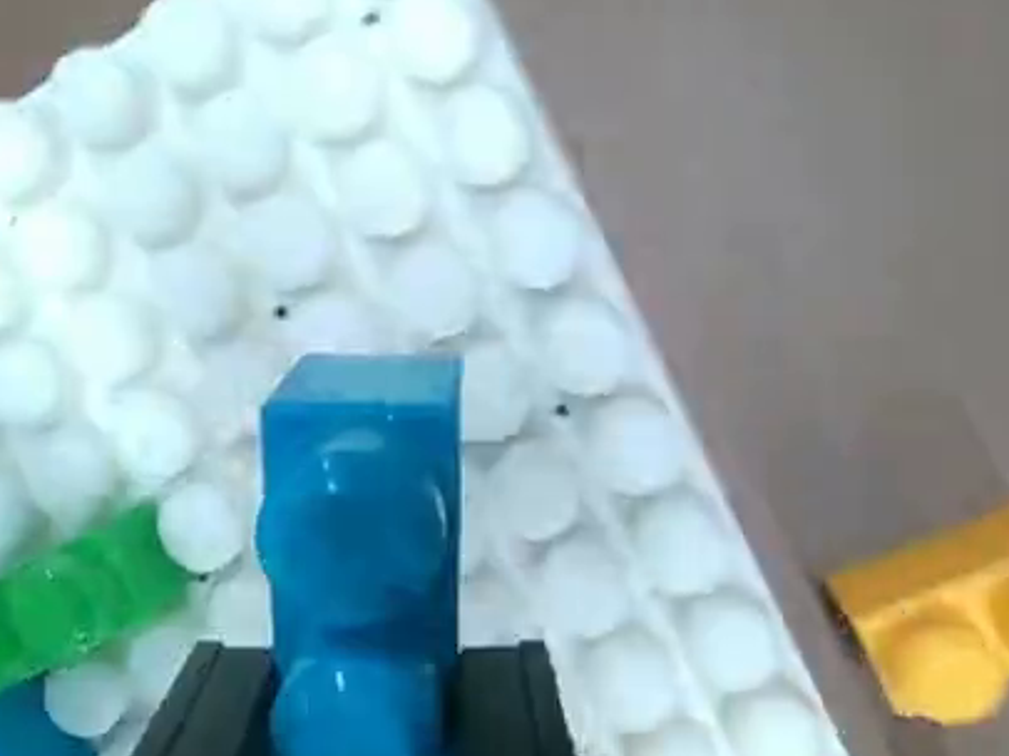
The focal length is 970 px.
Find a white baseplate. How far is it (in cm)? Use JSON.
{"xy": [41, 331], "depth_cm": 29.5}
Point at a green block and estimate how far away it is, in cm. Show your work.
Position in the image: (85, 593)
Opposite edges: (25, 564), (74, 661)
Size in the image = √((74 - 25)² + (661 - 564)²) = 109 px
Real size ≈ 3.0 cm
Distance = focal length · real size / size in the image = 970 · 3.0 / 109 = 26.7 cm
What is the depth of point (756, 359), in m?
0.293
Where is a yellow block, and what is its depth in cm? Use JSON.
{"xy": [990, 600], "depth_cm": 25.7}
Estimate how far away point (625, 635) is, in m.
0.278
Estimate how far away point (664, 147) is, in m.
0.288
